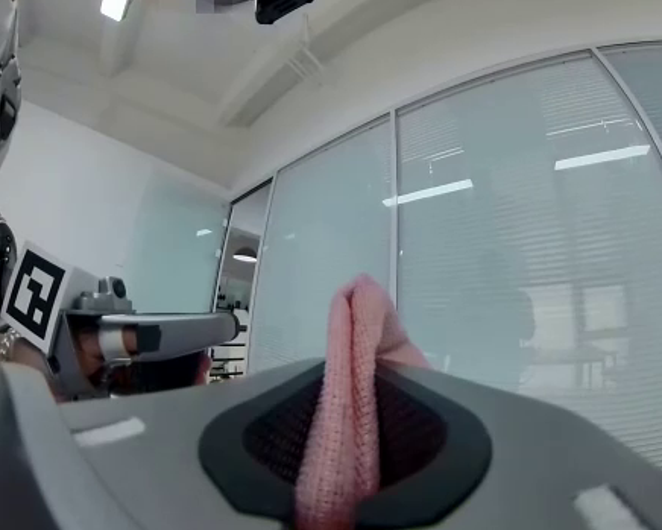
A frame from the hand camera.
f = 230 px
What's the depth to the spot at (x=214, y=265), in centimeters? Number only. 251.1
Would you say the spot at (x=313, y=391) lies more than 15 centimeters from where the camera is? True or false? False.
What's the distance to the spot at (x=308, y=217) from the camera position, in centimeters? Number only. 147.6
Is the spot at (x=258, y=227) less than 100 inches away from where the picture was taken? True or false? True.
